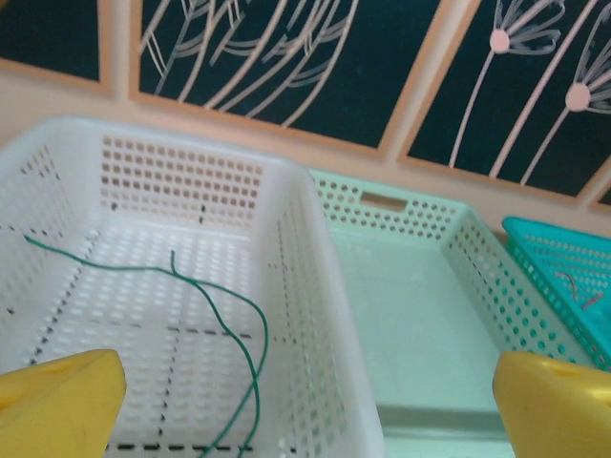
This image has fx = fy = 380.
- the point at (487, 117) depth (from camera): 498 millimetres.
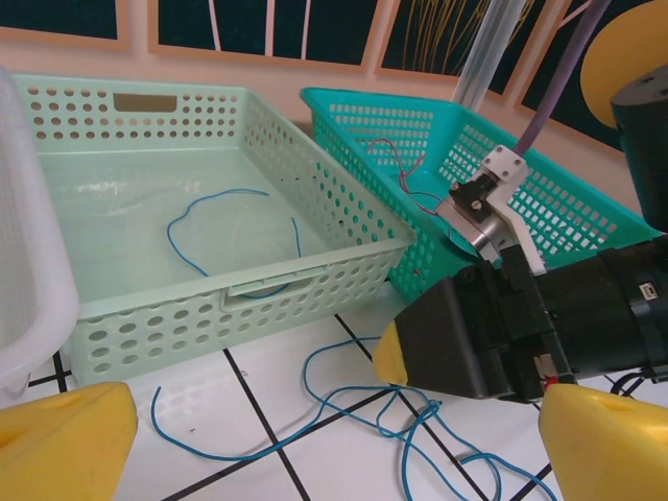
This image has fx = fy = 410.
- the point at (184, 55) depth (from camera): 497 millimetres.
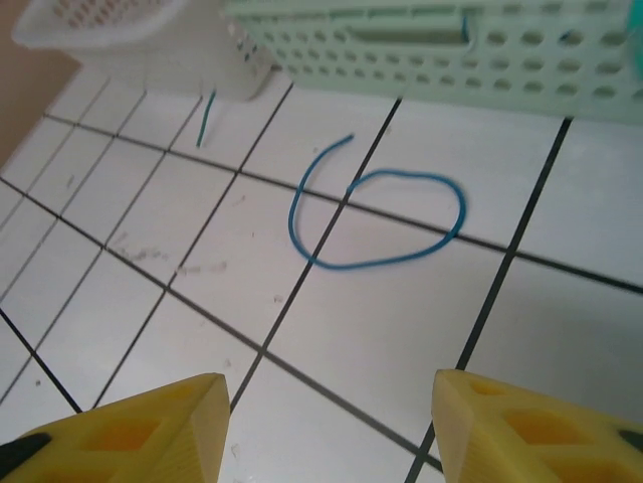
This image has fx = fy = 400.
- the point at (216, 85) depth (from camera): 312 millimetres.
